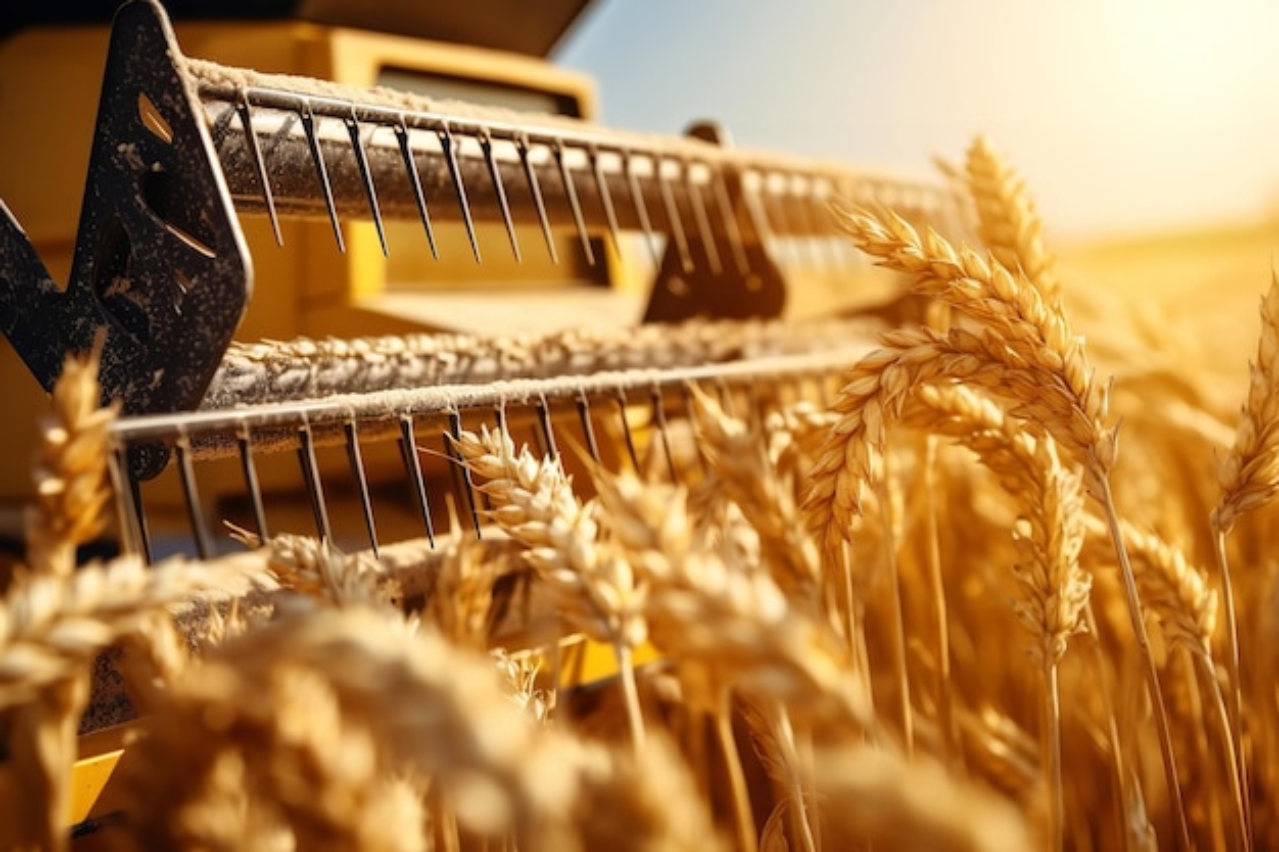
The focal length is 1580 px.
**Question:** Give me the width of the black metal bracket near (718, 262), please. A rough figure will do.
**Answer:** 0.2 meters.

**Question:** Could a parallel gripper set to 0.1 meters close around the row of metal tines near (532, 172)? Yes or no?
**Answer:** No.

**Question:** Estimate how far from the lens the black metal bracket near (718, 262) is. A rough figure will do.
**Answer:** 2.9 meters.

